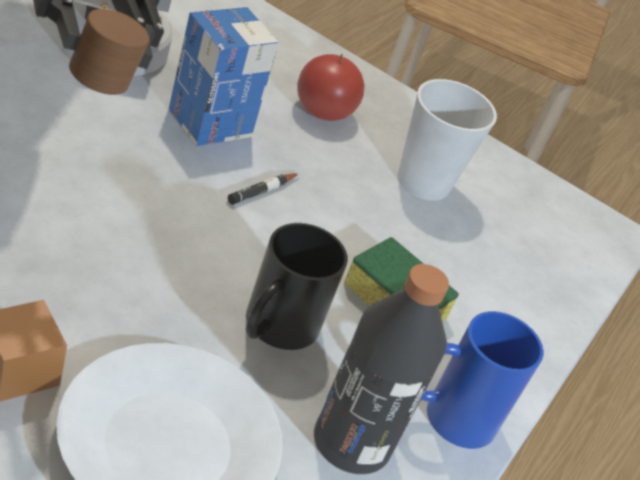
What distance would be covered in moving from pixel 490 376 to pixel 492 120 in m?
0.352

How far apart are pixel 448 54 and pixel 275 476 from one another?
2.517m

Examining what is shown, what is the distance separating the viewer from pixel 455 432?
3.091 ft

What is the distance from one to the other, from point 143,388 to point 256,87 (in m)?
0.382

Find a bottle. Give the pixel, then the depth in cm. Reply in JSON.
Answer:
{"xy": [384, 375], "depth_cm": 82.0}

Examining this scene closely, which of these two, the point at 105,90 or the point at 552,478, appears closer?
the point at 105,90

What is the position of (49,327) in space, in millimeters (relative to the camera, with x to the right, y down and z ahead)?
(-213, 69, 860)

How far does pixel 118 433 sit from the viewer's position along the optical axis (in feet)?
2.826

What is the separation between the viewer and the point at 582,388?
234.0 centimetres

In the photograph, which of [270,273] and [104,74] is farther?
[270,273]

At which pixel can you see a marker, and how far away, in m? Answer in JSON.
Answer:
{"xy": [260, 188], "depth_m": 1.118}

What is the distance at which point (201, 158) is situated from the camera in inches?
45.06

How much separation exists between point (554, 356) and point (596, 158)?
2.056m

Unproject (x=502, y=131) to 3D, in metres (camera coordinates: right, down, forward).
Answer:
(0.501, -0.298, 2.995)

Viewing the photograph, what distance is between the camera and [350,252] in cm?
109.9

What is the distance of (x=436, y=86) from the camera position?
3.858 ft

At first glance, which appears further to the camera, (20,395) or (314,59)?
(314,59)

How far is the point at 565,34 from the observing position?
2502mm

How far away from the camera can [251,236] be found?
1.077 m
